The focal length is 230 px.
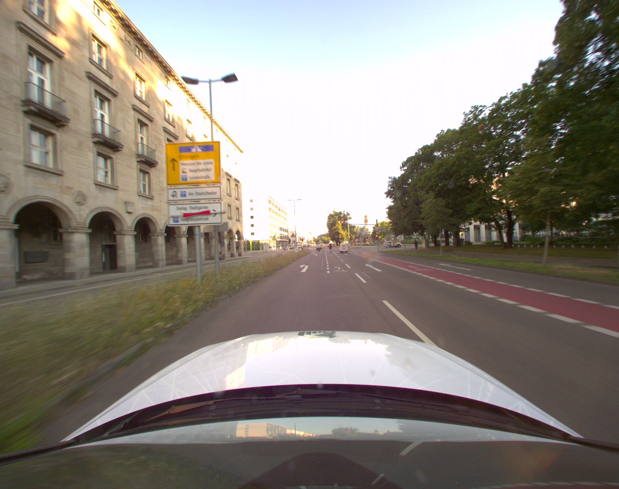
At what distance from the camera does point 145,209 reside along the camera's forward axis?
2043 cm

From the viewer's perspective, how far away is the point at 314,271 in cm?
1342

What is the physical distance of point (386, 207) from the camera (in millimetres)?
39374

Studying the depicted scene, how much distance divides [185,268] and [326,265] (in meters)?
14.4

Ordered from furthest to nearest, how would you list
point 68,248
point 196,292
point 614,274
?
point 68,248 → point 614,274 → point 196,292

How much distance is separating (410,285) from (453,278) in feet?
9.24

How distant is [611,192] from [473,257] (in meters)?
8.68

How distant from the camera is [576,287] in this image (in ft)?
24.5

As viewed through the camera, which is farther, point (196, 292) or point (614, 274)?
point (614, 274)

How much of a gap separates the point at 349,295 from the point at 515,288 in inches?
216

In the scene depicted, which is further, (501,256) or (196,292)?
(501,256)

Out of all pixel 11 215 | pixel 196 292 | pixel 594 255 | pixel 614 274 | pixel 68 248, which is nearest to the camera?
pixel 196 292

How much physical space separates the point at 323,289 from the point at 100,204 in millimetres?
17981

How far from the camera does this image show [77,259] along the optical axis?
1471cm

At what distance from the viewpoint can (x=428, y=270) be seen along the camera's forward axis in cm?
1286

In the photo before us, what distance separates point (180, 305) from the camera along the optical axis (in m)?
4.78

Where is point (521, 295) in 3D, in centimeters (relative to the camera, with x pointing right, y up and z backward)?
(590, -146, -658)

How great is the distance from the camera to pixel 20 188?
12090 millimetres

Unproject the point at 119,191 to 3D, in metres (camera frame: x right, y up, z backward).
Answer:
(-15.04, 3.97, -17.93)

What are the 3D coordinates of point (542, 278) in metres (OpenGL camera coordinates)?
(9.34, -1.42, -9.47)

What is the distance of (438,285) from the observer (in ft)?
27.4

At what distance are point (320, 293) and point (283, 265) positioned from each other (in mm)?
8926

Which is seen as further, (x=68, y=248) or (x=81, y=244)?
(x=68, y=248)
